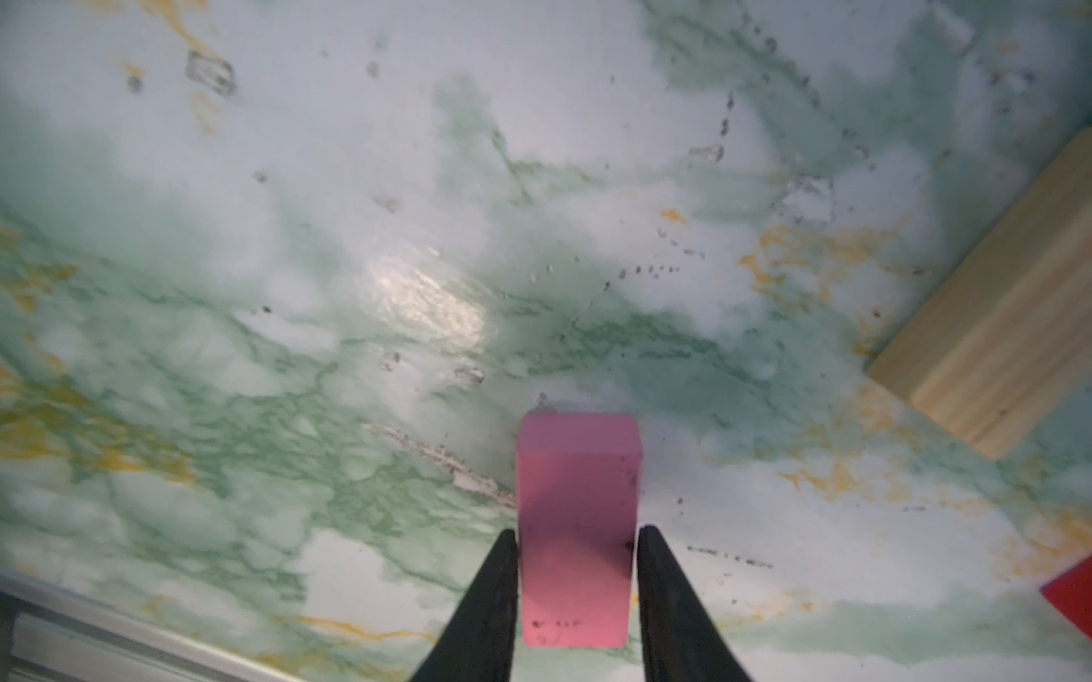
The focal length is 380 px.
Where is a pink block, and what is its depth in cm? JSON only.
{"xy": [578, 453], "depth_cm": 8.4}
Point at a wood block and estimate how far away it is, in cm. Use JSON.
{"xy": [987, 358], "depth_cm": 7.8}
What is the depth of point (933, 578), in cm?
11.7
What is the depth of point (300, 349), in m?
0.09
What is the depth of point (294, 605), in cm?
12.2
